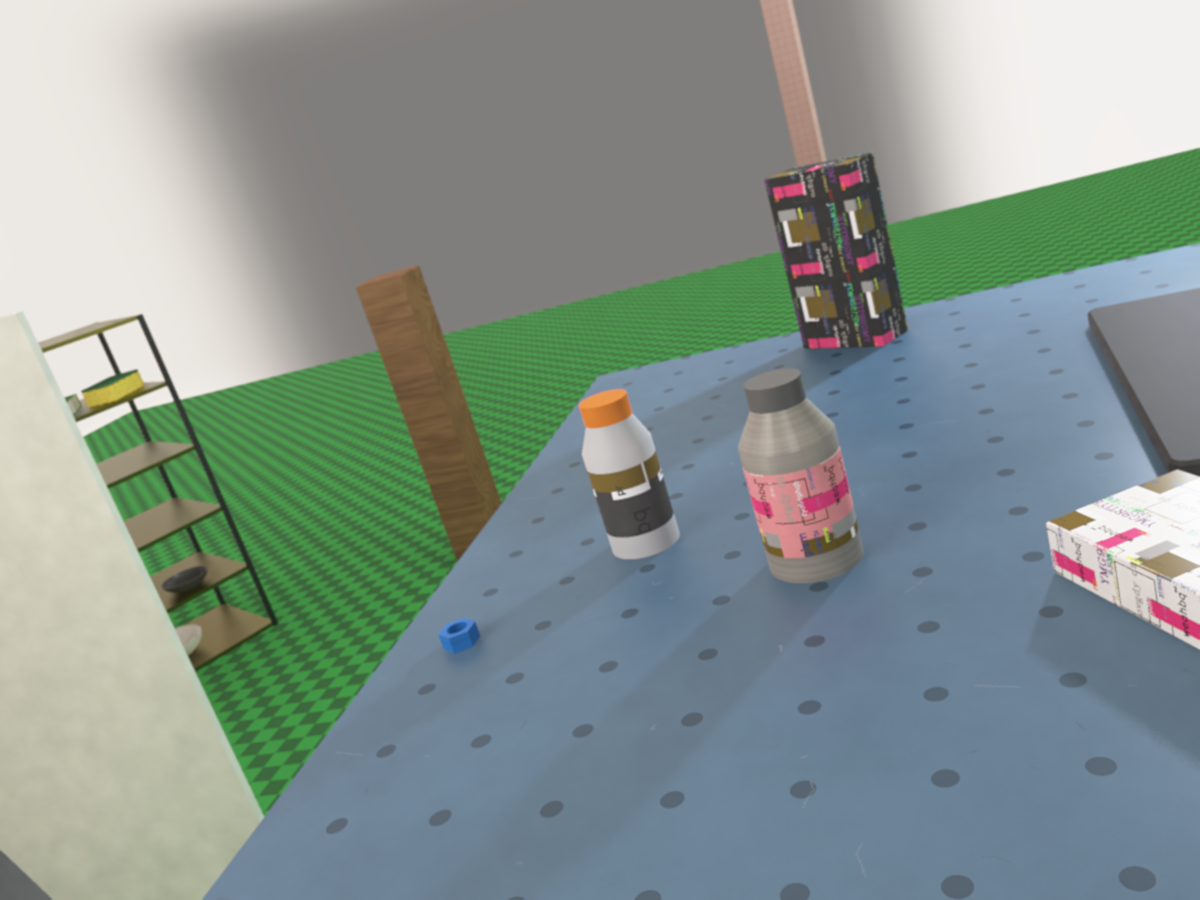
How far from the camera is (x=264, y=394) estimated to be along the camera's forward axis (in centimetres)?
545.1

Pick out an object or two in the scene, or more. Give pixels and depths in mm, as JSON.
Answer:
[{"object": "bottle", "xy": [626, 477], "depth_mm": 607}]

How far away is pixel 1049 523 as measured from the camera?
46.7cm

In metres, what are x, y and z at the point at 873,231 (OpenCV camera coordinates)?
(0.232, -0.186, 0.866)

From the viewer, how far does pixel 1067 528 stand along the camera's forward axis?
457 mm

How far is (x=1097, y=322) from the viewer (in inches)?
29.43

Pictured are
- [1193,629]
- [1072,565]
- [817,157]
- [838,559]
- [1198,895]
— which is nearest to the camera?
[1198,895]

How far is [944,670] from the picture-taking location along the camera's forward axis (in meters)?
0.43

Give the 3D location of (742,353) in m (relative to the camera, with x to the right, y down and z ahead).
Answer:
(0.140, -0.095, 0.999)

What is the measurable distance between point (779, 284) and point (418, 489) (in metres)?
1.97

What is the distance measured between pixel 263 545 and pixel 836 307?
2.43 metres

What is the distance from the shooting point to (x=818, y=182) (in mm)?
863

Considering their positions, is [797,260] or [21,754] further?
[21,754]

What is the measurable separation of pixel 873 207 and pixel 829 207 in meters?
0.04

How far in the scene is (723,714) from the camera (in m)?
0.45

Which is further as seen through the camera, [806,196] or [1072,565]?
[806,196]

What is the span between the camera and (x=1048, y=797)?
34.8 cm

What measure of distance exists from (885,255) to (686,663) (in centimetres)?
51.2
